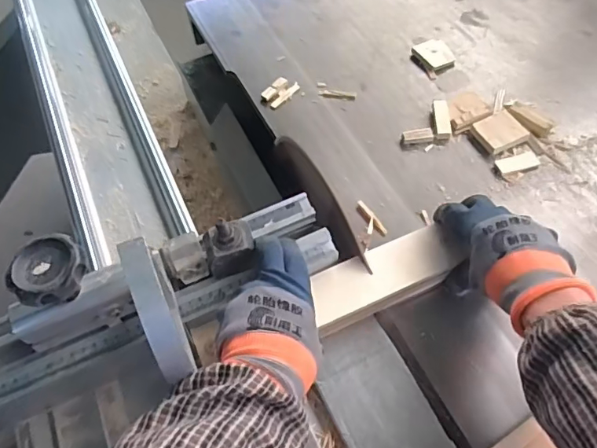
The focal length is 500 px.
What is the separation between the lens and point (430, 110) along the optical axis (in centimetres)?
65.5

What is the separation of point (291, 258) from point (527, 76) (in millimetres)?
482

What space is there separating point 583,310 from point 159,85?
857mm

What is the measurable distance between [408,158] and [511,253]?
0.745 feet

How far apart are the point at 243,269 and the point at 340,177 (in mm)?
200

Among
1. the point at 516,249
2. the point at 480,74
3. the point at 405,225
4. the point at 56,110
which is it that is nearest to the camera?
the point at 516,249

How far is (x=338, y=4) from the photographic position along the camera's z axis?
80.5cm

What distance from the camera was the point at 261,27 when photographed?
2.572ft

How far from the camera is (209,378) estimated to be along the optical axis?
1.084 feet

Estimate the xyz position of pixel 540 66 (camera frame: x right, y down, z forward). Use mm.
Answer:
(342, -222, 706)

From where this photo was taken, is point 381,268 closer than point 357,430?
No

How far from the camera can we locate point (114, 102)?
2.779ft

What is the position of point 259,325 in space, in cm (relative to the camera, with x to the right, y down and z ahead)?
(-3.0, 7.9, 38.8)

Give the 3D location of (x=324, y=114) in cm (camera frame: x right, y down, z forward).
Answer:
(3.5, -14.6, 66.3)

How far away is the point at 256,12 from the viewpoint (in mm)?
810

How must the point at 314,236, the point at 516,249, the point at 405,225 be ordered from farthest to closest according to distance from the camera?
the point at 405,225, the point at 314,236, the point at 516,249

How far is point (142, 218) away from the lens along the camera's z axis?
703 millimetres

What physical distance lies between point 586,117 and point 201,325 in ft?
1.764

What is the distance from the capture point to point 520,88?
0.686 m

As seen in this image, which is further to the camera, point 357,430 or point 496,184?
point 496,184

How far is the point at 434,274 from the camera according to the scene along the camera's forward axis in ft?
1.614

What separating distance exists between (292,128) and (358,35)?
218mm

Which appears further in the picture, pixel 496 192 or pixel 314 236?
pixel 496 192
